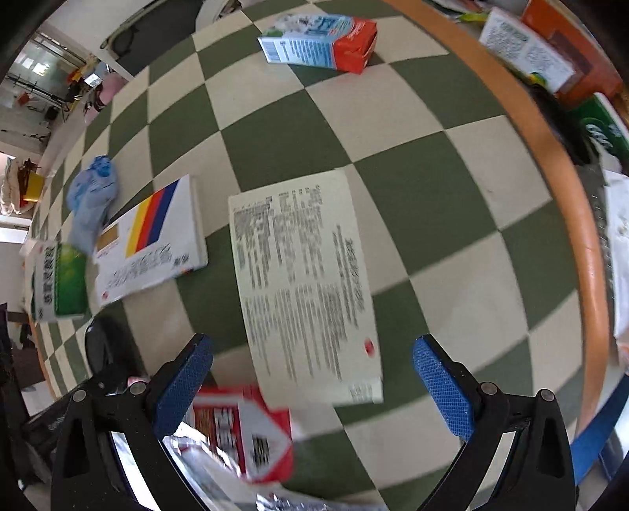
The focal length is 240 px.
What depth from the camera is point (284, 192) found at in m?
0.143

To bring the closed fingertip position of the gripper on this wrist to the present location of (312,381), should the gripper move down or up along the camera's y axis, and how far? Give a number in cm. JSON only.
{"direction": "down", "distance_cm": 3.2}

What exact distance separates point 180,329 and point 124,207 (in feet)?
0.418

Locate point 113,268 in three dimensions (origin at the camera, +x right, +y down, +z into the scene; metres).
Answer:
(-0.178, 0.001, 0.162)

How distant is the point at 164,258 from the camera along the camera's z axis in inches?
6.01

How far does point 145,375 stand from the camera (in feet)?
0.519

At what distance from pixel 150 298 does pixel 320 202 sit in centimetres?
14.5

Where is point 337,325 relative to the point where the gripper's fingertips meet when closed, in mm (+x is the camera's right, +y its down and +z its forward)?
(13, -3, 6)

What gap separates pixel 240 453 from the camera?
12.4 centimetres

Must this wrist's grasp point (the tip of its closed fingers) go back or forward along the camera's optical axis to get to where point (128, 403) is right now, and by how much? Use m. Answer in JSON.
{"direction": "back", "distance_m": 0.075}

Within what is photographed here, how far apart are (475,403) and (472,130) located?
174 mm

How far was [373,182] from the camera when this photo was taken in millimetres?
136

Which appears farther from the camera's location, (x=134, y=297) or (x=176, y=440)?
(x=134, y=297)

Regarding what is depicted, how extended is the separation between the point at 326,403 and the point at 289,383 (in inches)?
1.04

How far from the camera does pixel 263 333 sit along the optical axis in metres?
0.139

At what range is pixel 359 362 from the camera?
0.436 ft

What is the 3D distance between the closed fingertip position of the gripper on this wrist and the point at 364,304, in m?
0.032

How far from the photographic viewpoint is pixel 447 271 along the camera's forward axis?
12.9cm

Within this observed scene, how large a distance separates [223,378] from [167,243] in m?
0.104

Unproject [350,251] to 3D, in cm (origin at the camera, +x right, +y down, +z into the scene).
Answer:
(2.2, -0.9, 13.7)

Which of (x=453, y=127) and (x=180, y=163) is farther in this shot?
(x=180, y=163)

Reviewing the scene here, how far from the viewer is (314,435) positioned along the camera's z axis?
13.4cm

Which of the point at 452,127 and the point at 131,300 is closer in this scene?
the point at 452,127

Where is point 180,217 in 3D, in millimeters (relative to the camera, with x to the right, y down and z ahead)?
(-94, -35, 151)

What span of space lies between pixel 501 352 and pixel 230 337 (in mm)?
184
